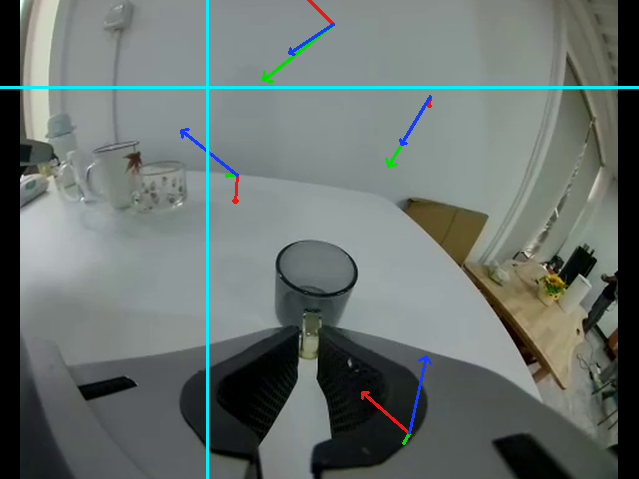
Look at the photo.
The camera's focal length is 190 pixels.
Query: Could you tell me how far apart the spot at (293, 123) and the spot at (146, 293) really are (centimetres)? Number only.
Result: 53.2
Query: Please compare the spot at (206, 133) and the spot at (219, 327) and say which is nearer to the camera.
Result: spot at (219, 327)
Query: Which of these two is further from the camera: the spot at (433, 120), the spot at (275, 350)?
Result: spot at (433, 120)
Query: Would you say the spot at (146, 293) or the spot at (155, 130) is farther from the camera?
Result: spot at (155, 130)
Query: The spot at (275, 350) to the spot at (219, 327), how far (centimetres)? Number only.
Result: 6.7
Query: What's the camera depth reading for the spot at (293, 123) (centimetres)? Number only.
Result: 48.3
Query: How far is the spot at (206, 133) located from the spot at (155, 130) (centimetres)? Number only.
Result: 17.7
